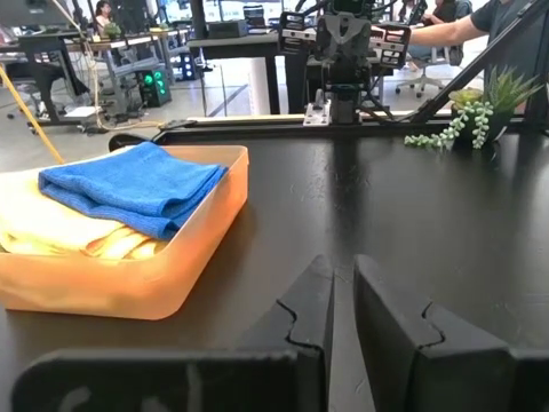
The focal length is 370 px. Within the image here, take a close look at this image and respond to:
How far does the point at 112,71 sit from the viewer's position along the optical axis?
4.042 m

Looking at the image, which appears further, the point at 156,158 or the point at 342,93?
the point at 342,93

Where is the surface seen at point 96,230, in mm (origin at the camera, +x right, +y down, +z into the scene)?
(-145, 20, 317)

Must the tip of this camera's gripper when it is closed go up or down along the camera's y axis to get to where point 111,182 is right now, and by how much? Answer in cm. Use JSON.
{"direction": "up", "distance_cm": 4.3}

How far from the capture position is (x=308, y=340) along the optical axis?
6.0 cm

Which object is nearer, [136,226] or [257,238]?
[136,226]

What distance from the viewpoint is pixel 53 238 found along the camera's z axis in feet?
1.028

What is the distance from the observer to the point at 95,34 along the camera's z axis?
393.4 cm

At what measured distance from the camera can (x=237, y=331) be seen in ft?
0.992

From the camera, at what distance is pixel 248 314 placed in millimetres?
318

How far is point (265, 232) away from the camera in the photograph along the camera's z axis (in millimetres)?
429

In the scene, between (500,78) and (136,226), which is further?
(500,78)

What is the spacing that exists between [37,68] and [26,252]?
14.723 ft

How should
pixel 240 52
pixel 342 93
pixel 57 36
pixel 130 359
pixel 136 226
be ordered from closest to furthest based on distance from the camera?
pixel 130 359 < pixel 136 226 < pixel 342 93 < pixel 240 52 < pixel 57 36

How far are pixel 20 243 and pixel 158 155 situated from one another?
0.163 meters

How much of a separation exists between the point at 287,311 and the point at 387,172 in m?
0.507

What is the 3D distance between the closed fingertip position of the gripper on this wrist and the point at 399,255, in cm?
27.9

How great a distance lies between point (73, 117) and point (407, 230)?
4.416 metres

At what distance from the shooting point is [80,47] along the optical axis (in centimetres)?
400.4

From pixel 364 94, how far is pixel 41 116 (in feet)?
14.930

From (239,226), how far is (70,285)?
0.606 ft

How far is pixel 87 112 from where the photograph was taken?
412.2 cm

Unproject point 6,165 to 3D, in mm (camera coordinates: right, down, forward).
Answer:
(-2194, -333, 3248)

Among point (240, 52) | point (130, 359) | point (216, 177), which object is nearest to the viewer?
point (130, 359)

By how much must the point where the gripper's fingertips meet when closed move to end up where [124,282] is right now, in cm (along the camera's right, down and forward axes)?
(-13.9, 4.0, 19.7)

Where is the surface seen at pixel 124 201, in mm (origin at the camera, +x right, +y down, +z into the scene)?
(-132, -3, 342)

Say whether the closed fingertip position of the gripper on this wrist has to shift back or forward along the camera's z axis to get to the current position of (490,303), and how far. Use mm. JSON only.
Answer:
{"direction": "forward", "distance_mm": 184}
